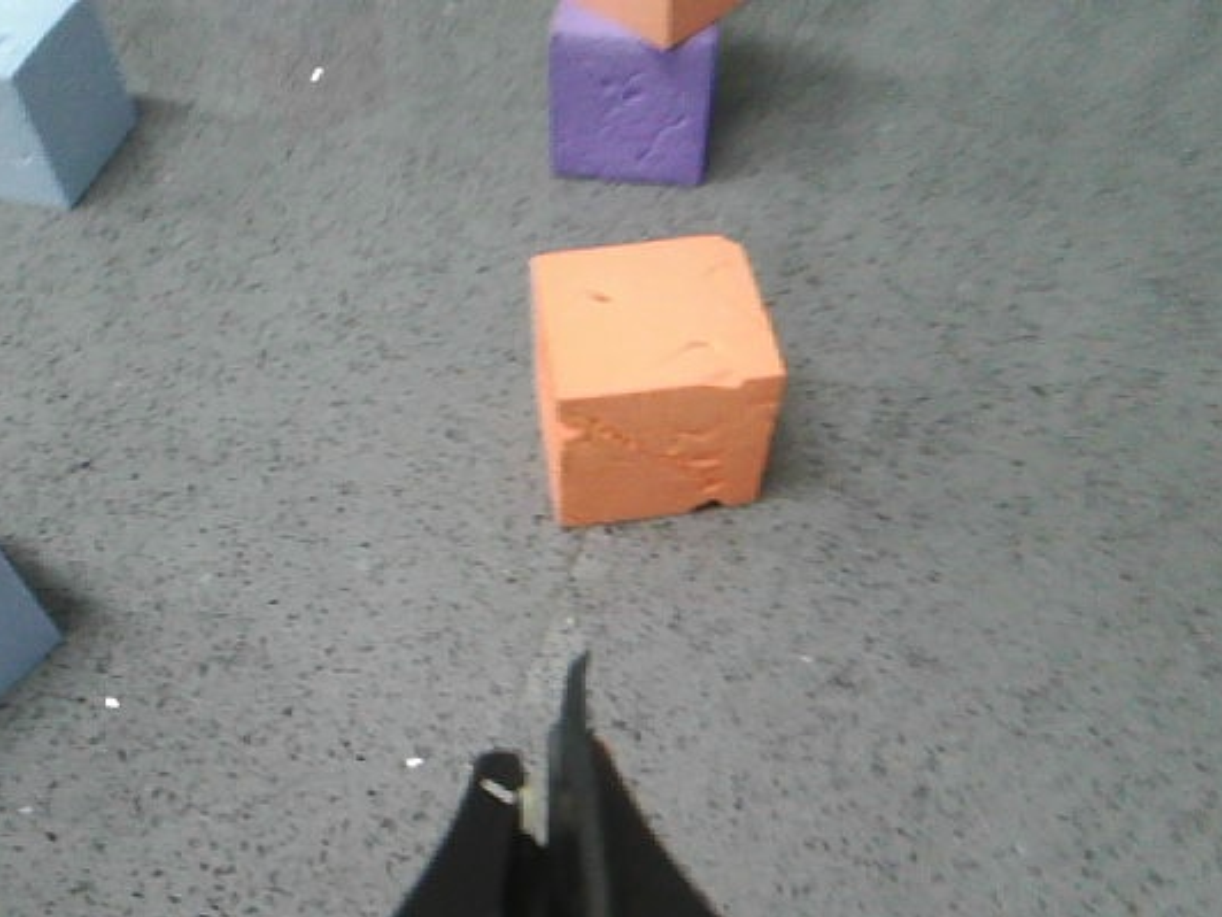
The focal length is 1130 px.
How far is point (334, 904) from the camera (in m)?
0.286
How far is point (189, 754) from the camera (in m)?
0.311
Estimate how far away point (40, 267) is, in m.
0.435
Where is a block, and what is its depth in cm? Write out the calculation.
Position in the image: (660, 368)
Edges: (645, 244), (676, 513)
Size in the image = sqrt((676 - 645)^2 + (513 - 244)^2) = 271 px
Real size: about 8.1 cm
Depth = focal length * real size / size in the image = 1130 * 8.1 / 271 = 33.8 cm
